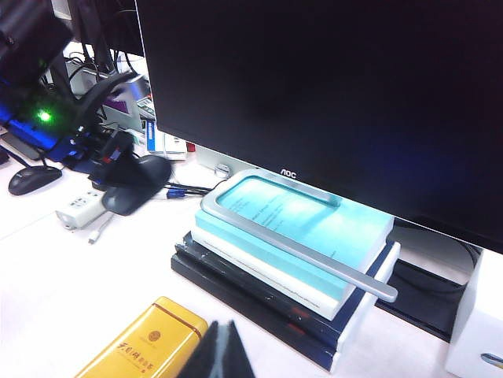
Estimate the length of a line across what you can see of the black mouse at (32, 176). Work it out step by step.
Actual size ≈ 5.1 cm
Edge pixels: (28, 167), (38, 187)
Size in the image = √((38 − 28)² + (187 − 167)²) = 22 px
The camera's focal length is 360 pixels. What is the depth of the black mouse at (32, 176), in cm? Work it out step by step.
Depth = focal length × actual size ÷ size in the image = 360 × 5.1 ÷ 22 = 83.5 cm
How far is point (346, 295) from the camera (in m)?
0.467
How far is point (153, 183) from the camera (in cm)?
41.3
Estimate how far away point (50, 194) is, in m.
0.797
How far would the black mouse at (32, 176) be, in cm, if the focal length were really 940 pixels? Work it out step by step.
Depth = focal length × actual size ÷ size in the image = 940 × 5.1 ÷ 22 = 217.9 cm
